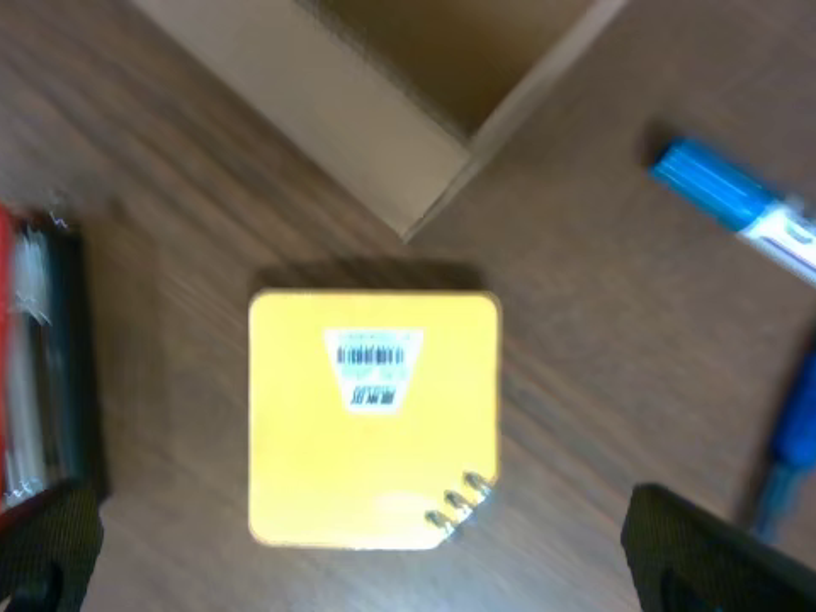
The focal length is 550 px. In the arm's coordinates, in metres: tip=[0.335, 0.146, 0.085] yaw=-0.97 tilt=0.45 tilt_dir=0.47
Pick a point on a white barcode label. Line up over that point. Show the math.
White barcode label: at (371, 354)
Going straight down, the gripper lands at: (348, 419)
Offset right in the picture ≈ 0.007 m
Offset up in the picture ≈ 0.021 m
Picture right, in the arm's axes = (cos(yaw), sin(yaw)) = (cos(-0.97), sin(-0.97)) = (0.565, -0.825)
Picture up, in the arm's axes = (-sin(yaw), cos(yaw)) = (0.825, 0.565)
Move = offset right × picture right + offset up × picture up = 0.007 × (0.565, -0.825) + 0.021 × (0.825, 0.565) = (0.021, 0.006) m
New position = tip + move = (0.335, 0.146) + (0.021, 0.006) = (0.356, 0.152) m
Distance to move = √(0.021² + 0.006²) = 0.022 m
Lined up before moving (within 0.02 m)? 0.022 ≥ 0.02, so no
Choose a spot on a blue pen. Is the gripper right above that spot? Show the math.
Blue pen: at (808, 417)
Going straight down, the gripper lands at: (348, 419)
Offset right in the picture ≈ 0.157 m
Offset up in the picture ≈ -0.001 m
Picture right, in the arm's axes = (cos(yaw), sin(yaw)) = (cos(-0.97), sin(-0.97)) = (0.565, -0.825)
Picture up, in the arm's axes = (-sin(yaw), cos(yaw)) = (0.825, 0.565)
Move = offset right × picture right + offset up × picture up = 0.157 × (0.565, -0.825) + (-0.001) × (0.825, 0.565) = (0.088, -0.130) m
New position = tip + move = (0.335, 0.146) + (0.088, -0.130) = (0.423, 0.016) m
Distance to move = √(0.088² + (-0.130)²) = 0.157 m
Lined up (within 0.02 m)? 0.157 ≥ 0.02, so no
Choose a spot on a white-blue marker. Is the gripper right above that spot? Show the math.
White-blue marker: at (801, 238)
Going straight down, the gripper lands at: (348, 419)
Offset right in the picture ≈ 0.150 m
Offset up in the picture ≈ 0.060 m
Picture right, in the arm's axes = (cos(yaw), sin(yaw)) = (cos(-0.97), sin(-0.97)) = (0.565, -0.825)
Picture up, in the arm's axes = (-sin(yaw), cos(yaw)) = (0.825, 0.565)
Move = offset right × picture right + offset up × picture up = 0.150 × (0.565, -0.825) + 0.060 × (0.825, 0.565) = (0.134, -0.090) m
New position = tip + move = (0.335, 0.146) + (0.134, -0.090) = (0.469, 0.056) m
Distance to move = √(0.134² + (-0.090)²) = 0.161 m
Lined up (within 0.02 m)? 0.161 ≥ 0.02, so no
